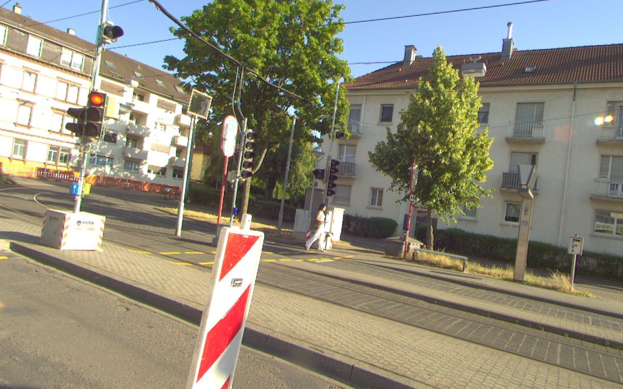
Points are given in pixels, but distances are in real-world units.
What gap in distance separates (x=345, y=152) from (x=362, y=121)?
2.49m

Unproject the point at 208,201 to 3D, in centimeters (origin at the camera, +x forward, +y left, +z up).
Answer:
(3226, 784, -53)

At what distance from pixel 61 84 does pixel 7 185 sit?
78.1ft

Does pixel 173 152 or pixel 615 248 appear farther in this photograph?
pixel 173 152

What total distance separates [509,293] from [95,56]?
10.9 m

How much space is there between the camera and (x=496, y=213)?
80.0 ft

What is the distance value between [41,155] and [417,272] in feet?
148

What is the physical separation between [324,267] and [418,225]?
13966 millimetres

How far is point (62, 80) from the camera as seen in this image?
149 ft

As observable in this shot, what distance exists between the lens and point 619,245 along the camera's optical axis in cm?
2092

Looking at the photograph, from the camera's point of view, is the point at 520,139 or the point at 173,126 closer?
the point at 520,139

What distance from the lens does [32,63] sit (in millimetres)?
43355

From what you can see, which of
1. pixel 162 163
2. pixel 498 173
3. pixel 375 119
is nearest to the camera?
pixel 498 173

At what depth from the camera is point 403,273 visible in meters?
12.2

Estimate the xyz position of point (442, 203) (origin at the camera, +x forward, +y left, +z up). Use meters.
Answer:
(15.42, -4.98, -0.34)

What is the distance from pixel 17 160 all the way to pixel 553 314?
160 ft

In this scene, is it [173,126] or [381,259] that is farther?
[173,126]

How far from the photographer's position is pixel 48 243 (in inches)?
302

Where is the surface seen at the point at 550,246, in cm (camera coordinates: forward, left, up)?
(1916, -1145, -241)

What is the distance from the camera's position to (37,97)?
43.9 m

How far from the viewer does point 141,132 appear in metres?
52.1

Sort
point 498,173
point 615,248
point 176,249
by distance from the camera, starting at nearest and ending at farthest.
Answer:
point 176,249 < point 615,248 < point 498,173

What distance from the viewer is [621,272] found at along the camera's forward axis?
1757 cm
